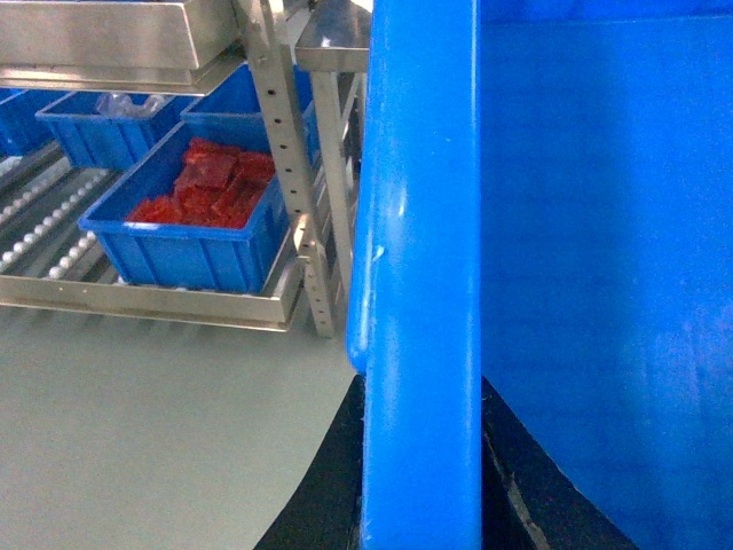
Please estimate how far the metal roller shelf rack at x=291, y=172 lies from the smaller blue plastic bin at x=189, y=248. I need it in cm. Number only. 26.6
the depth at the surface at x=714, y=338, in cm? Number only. 21.2
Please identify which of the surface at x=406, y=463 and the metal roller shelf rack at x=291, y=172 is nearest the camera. surface at x=406, y=463
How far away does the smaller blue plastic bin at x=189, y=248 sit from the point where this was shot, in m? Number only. 0.936
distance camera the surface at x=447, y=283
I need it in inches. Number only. 2.6
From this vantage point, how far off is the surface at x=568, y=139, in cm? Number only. 24.2
